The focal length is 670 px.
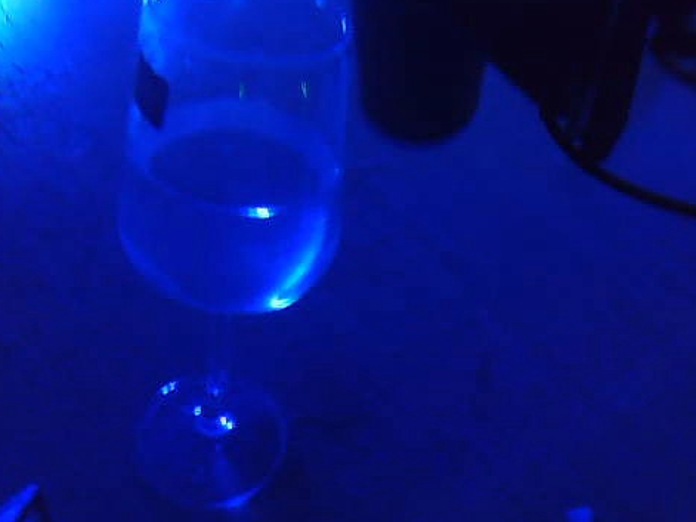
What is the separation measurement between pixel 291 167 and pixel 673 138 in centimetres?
59.7

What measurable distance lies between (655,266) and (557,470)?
22.4 centimetres

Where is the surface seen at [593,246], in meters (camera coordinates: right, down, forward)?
(0.192, -0.012, 0.520)

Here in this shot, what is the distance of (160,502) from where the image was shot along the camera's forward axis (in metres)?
0.315

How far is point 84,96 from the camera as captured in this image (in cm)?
54.9

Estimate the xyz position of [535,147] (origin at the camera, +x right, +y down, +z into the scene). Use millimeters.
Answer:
(174, -106, 616)

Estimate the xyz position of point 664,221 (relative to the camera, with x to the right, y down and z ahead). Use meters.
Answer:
(0.268, -0.034, 0.562)

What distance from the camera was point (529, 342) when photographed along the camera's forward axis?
431 mm

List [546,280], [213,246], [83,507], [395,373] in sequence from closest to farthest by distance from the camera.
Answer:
[213,246], [83,507], [395,373], [546,280]

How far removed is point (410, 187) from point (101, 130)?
0.793 feet

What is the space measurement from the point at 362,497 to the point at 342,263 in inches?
6.62

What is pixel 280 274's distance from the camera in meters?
0.219

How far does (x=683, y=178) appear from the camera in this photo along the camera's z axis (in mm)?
622

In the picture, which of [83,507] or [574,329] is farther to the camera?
[574,329]

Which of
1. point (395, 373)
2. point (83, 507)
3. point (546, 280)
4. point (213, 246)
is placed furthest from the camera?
point (546, 280)

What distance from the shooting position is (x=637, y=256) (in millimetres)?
520

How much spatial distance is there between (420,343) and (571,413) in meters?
0.097

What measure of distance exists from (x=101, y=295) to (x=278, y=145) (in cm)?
24.3

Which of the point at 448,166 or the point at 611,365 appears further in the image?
the point at 448,166

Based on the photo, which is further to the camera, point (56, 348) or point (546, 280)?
point (546, 280)

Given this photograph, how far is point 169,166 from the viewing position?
0.654ft

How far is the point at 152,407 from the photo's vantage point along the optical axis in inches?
13.77

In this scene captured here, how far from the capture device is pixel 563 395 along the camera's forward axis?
1.320 feet
